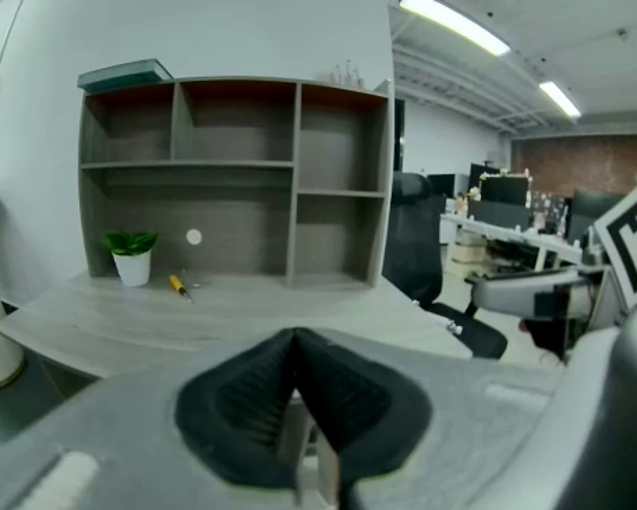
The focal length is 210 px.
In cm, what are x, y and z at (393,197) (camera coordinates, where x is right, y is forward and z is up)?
(37.6, 100.3, 27.7)

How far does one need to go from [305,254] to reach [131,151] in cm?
65.0

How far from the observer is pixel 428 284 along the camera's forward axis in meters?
1.093

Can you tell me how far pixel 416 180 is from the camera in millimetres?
1029

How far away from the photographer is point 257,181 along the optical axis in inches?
22.36

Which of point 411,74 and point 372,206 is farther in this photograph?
point 411,74

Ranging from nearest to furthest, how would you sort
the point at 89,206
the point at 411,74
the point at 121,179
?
the point at 89,206
the point at 121,179
the point at 411,74

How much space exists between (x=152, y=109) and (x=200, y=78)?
22.4 centimetres

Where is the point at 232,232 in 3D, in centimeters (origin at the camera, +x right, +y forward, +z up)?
(-26.1, 60.0, 6.7)

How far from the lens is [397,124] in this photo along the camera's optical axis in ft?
9.706

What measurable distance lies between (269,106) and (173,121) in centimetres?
27.7

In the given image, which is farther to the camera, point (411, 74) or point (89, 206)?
point (411, 74)

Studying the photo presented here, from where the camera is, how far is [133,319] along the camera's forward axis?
33.5cm

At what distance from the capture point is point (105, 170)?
0.411 m

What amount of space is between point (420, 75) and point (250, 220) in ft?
11.333

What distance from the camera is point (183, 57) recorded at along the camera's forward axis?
15.06 inches

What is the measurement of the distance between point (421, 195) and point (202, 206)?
1.034m

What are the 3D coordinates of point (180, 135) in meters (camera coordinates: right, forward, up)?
(-0.338, 0.399, 0.293)

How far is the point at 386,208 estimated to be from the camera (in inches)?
22.41

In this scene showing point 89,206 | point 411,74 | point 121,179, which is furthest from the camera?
point 411,74

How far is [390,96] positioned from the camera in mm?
473

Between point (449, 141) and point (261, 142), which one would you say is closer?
point (261, 142)

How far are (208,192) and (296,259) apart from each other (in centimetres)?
34.4
